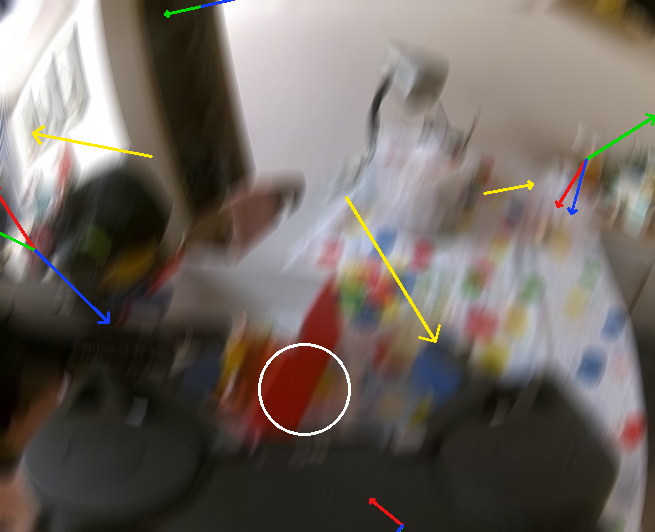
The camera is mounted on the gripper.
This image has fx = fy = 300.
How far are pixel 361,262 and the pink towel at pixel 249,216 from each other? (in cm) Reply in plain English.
~46.1 cm
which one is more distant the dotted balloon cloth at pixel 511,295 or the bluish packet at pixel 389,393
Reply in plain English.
The dotted balloon cloth, by depth.
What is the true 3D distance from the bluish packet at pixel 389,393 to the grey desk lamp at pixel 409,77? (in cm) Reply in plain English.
Roughly 67.5 cm in a straight line.
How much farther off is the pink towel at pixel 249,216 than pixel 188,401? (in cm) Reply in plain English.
About 82.7 cm further away.
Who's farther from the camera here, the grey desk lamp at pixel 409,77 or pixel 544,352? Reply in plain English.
It's the grey desk lamp at pixel 409,77.
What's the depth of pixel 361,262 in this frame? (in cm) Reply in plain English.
Close to 57.2 cm.
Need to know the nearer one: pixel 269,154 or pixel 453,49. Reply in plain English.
Pixel 453,49, I think.
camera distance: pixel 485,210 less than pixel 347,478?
no
